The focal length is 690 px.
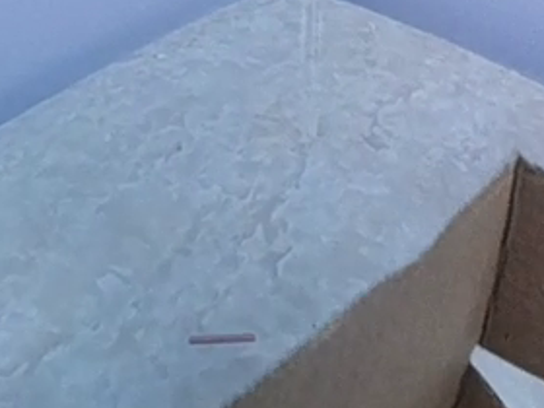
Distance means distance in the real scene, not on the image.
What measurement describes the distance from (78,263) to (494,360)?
0.251m

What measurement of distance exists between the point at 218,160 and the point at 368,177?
104mm

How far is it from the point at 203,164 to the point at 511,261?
14.04 inches

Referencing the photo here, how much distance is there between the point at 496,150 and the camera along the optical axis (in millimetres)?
496

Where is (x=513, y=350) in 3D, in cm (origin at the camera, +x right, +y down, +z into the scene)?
(5.5, 3.1, 14.5)

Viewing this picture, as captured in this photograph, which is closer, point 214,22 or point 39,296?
point 39,296

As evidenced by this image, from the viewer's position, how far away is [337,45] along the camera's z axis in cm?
60.3

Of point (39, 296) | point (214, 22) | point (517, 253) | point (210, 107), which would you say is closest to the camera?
point (517, 253)

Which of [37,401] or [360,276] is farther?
[360,276]

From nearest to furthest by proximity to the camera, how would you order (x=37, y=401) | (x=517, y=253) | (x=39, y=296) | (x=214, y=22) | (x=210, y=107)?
(x=517, y=253) < (x=37, y=401) < (x=39, y=296) < (x=210, y=107) < (x=214, y=22)

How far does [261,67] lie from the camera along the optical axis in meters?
0.574

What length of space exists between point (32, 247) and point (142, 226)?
7.2 centimetres

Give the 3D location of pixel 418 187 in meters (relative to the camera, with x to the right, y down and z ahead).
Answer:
(0.100, -0.012, 0.462)

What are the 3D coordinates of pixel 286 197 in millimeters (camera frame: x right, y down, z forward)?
(10, -5, 453)

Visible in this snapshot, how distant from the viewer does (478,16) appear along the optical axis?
662 mm

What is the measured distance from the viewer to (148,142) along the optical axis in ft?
1.634

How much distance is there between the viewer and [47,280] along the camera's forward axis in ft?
1.303

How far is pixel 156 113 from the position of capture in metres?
0.524

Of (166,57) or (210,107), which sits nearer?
(210,107)

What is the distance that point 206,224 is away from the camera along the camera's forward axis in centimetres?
43.3

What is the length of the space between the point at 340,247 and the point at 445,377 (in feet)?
0.864

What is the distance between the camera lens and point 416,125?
51.5cm

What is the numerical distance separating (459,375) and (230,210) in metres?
0.293
